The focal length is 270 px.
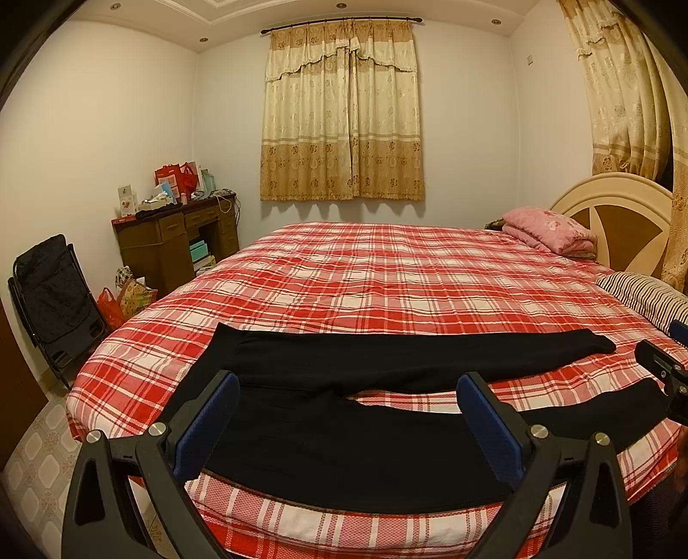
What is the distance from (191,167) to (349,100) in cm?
163.4

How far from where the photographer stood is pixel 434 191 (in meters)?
2.21

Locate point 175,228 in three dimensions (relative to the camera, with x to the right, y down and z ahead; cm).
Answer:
(-127.8, -50.2, 162.1)

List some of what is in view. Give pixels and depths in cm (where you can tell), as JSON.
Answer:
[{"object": "red plaid sheet", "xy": [387, 275], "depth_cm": 78.6}, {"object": "black folded chair", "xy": [51, 296]}, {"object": "pink folded quilt", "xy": [550, 232], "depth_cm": 105.2}, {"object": "cluttered wooden desk", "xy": [176, 236], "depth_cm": 165.2}]

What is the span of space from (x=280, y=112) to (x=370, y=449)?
105.40 inches

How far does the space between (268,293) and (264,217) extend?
2.13 m

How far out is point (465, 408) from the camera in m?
0.10

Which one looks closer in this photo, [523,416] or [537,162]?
[523,416]

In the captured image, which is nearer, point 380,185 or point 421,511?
point 421,511

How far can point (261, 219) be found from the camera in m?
2.54

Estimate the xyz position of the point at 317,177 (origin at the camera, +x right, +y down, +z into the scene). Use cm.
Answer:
(-26.3, -108.7, 224.2)

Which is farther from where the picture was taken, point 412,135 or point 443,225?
point 443,225

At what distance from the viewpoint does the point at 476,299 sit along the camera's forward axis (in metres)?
0.63

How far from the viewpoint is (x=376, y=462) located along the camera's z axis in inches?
10.19

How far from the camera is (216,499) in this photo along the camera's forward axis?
0.20m

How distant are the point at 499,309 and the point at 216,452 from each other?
25.50 inches

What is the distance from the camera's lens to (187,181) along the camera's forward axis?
2004 mm

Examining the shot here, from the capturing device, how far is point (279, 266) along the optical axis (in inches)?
32.70
